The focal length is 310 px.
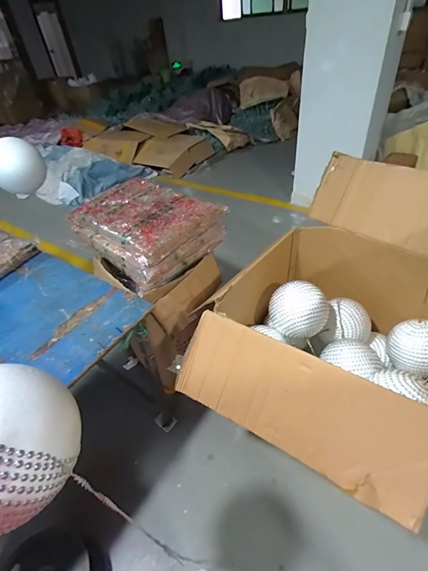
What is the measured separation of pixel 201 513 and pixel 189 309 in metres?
0.775

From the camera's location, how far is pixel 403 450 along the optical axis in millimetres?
653

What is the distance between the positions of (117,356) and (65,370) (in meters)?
0.865

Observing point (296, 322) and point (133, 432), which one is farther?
point (133, 432)

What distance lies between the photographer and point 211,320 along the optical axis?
2.946 ft

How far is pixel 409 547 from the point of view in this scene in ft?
3.287

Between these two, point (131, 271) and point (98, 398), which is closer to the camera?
point (131, 271)

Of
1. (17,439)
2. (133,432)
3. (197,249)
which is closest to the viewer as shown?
(17,439)

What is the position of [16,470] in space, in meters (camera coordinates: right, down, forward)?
(-0.219, 0.204, 0.342)

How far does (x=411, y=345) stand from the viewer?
1.042m

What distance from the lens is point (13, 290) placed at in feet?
3.908

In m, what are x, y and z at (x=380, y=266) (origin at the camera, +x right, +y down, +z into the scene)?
(0.613, -0.070, 1.137)

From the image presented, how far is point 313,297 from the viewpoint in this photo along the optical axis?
1.015m

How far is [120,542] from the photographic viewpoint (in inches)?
44.12

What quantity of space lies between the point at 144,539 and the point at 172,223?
1.158 m

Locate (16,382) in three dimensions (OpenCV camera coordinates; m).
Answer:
(-0.251, 0.123, 0.394)

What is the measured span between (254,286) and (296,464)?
0.737 meters

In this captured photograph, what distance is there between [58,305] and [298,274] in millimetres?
964

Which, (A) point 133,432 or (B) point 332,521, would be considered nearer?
(B) point 332,521

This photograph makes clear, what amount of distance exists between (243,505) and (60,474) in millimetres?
1029

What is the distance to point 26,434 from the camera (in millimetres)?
356

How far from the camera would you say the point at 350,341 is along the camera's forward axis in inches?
41.05

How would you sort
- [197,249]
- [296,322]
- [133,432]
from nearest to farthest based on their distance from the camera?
[296,322]
[197,249]
[133,432]
